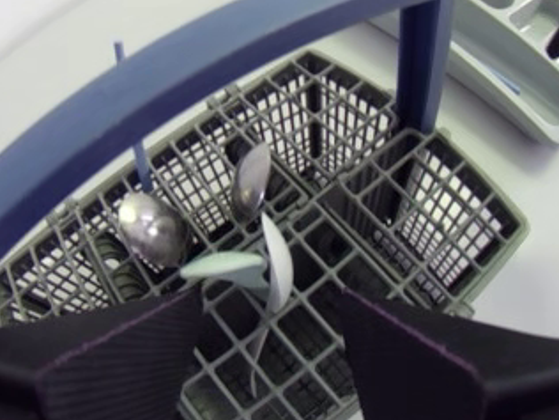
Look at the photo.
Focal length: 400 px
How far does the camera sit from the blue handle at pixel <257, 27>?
about 2.9 in

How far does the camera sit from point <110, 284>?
about 6.3 in

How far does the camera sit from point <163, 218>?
about 5.8 in

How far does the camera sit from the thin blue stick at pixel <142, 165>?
about 6.9 in

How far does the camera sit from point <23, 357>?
about 1.7 in

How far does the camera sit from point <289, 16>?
about 2.9 in

